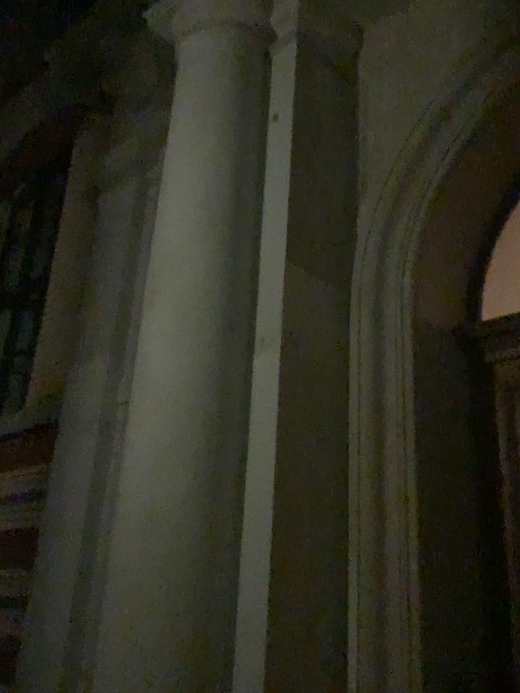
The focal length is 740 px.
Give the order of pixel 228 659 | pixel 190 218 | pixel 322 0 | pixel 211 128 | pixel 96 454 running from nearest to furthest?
pixel 228 659 < pixel 96 454 < pixel 190 218 < pixel 211 128 < pixel 322 0

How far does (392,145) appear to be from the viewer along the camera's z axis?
4.18m

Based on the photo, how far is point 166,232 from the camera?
12.4 ft

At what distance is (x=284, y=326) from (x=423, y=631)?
1563 mm

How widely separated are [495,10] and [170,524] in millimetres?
3103

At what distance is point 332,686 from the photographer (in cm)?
343

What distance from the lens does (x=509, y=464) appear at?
3.87m

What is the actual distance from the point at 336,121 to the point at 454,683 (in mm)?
3127

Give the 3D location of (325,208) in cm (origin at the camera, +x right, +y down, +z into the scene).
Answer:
(38, -79, 421)

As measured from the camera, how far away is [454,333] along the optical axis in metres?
4.08

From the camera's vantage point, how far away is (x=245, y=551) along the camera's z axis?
340 cm

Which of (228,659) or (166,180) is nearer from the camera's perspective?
(228,659)

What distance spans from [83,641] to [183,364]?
1265mm

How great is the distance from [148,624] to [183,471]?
0.64 metres

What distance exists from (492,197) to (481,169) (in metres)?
0.20

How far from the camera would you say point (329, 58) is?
462 centimetres

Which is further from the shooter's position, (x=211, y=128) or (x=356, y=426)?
(x=211, y=128)

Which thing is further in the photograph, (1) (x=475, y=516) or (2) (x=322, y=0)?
(2) (x=322, y=0)

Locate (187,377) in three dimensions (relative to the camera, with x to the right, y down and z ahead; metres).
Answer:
(-0.34, 0.15, 3.50)

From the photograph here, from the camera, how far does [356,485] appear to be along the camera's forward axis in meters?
3.65

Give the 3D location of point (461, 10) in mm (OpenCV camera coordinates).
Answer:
(1130, -1887, 4085)

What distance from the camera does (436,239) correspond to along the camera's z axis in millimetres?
4107

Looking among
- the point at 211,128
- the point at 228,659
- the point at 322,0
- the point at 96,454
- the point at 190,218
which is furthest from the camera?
the point at 322,0
